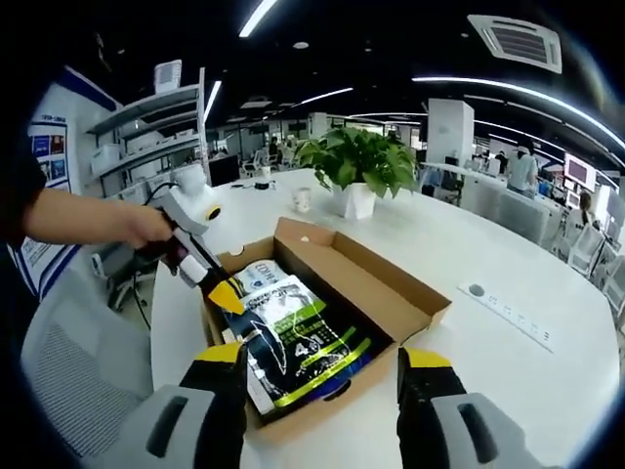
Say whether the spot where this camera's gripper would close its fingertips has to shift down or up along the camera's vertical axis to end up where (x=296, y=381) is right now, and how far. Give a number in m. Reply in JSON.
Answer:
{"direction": "down", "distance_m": 0.067}

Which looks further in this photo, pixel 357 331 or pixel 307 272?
pixel 307 272

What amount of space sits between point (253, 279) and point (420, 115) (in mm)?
6518

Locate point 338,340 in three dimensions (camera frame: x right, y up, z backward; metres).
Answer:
(0.018, -0.095, -0.209)

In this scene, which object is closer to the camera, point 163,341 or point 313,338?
point 313,338

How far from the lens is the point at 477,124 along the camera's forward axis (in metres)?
3.969

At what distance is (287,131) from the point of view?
5.976 metres

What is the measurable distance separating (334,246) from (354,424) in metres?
0.364

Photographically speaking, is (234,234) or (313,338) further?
(234,234)

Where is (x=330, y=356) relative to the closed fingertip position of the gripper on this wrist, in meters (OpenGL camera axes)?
(-0.002, -0.051, -0.065)

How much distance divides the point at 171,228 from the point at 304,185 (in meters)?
1.010

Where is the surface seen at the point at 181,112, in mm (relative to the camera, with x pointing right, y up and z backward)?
(-2196, 2179, -2089)

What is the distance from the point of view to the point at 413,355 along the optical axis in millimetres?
86

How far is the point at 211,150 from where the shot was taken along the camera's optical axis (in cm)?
524.6

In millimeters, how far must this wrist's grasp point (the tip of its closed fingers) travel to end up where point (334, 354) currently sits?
84

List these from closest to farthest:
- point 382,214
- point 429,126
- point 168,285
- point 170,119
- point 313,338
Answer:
point 313,338, point 168,285, point 382,214, point 170,119, point 429,126

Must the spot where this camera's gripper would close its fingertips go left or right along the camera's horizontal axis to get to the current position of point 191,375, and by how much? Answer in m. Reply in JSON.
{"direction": "left", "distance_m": 0.067}

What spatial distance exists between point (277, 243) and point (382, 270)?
19.9 cm

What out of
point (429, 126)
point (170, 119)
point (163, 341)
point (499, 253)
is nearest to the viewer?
point (163, 341)

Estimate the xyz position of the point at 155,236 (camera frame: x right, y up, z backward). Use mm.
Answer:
(-211, 20, -199)

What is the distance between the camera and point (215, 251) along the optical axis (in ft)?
1.704

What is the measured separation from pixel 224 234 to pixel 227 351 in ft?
1.958

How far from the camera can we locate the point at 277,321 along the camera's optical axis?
0.759 ft

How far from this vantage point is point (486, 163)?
134.50 inches

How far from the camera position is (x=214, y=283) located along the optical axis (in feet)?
0.749

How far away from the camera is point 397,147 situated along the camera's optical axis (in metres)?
0.533

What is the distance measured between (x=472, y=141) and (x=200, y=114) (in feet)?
19.541
